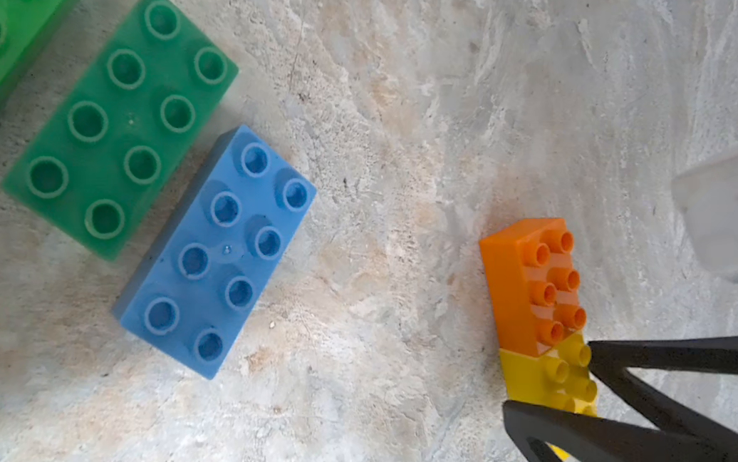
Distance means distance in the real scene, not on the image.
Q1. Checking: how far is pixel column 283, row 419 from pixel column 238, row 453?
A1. 17 mm.

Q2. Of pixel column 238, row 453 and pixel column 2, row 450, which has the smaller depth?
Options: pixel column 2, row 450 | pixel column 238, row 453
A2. pixel column 2, row 450

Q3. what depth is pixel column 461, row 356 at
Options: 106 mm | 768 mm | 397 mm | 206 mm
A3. 206 mm

